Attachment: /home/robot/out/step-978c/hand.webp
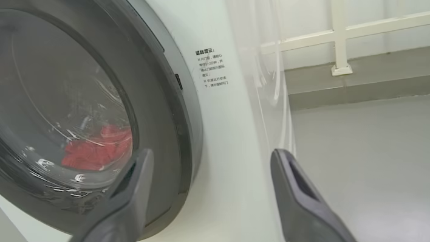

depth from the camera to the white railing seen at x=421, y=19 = 1010 mm
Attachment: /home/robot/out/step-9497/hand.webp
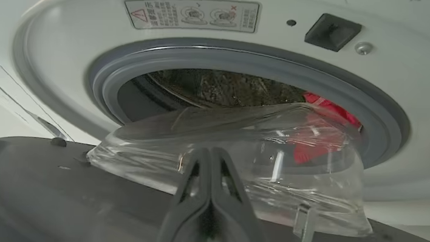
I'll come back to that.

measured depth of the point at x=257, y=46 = 190 mm
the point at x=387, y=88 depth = 201 mm
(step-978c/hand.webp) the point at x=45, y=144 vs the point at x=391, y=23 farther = The point at x=391, y=23
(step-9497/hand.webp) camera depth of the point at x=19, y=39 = 215 mm
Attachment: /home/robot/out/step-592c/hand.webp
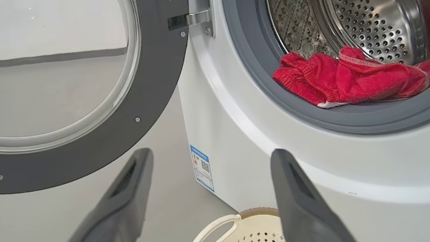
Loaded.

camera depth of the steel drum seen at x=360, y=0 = 633 mm
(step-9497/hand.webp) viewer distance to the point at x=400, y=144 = 260 mm
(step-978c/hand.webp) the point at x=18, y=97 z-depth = 524 mm
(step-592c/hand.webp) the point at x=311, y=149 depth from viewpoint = 428 mm
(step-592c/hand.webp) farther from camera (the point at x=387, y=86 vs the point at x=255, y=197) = The point at x=255, y=197
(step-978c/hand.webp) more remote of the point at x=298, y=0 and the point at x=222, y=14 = The point at x=298, y=0
